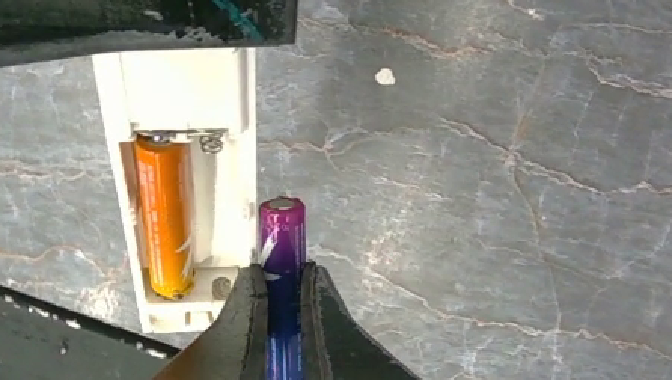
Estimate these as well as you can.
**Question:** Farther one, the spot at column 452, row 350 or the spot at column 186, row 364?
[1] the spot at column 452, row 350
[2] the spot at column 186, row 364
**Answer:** [1] the spot at column 452, row 350

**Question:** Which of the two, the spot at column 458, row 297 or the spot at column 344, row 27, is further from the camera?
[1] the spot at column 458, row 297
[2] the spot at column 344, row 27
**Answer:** [1] the spot at column 458, row 297

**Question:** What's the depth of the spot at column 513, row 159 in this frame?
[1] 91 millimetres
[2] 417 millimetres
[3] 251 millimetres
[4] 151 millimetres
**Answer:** [3] 251 millimetres

